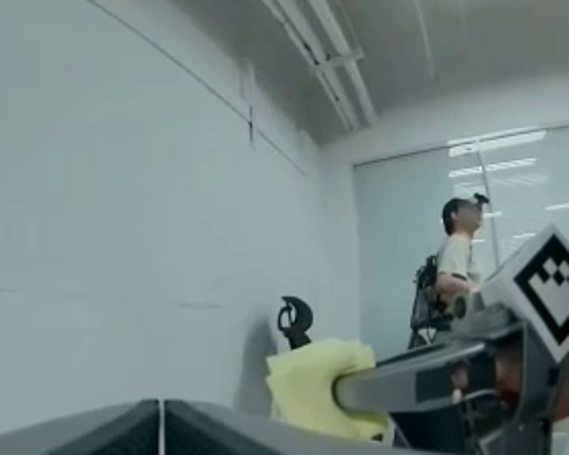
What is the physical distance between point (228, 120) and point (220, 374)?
1317 millimetres

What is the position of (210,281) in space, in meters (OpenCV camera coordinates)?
(-0.310, 0.233, 1.285)

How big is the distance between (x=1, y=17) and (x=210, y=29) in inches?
52.57

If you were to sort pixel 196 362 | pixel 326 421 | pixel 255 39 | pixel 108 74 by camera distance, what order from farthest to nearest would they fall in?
pixel 255 39 → pixel 196 362 → pixel 108 74 → pixel 326 421

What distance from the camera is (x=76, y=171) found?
29.67 inches

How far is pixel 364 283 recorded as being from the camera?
9.062ft

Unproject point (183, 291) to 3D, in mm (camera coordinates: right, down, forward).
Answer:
(-377, 249, 1122)

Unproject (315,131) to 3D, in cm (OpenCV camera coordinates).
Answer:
(34.7, -98.1, 323.6)

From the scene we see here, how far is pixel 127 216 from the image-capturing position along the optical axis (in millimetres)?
915

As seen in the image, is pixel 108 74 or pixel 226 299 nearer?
pixel 108 74

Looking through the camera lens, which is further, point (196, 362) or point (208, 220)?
point (208, 220)

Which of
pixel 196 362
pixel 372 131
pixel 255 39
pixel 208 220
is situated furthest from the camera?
pixel 372 131

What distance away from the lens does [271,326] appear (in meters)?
1.76

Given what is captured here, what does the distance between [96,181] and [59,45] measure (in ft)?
1.62

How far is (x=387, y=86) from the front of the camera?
3.02 metres

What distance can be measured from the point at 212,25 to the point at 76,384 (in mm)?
2052

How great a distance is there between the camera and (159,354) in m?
0.95

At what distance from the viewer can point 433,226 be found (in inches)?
105.19

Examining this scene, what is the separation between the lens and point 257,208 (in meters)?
1.79

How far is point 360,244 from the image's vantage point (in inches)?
112.25

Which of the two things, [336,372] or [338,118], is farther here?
[338,118]

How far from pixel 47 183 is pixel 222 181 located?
90.1 cm

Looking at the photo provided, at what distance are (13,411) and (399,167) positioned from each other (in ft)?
10.12
